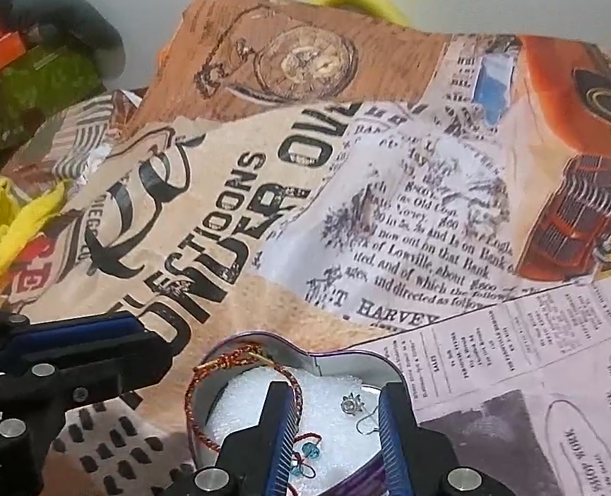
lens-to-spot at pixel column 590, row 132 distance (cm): 42.1
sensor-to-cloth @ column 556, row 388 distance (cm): 18.2
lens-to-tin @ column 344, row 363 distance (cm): 19.6
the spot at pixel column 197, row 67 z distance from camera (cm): 55.8
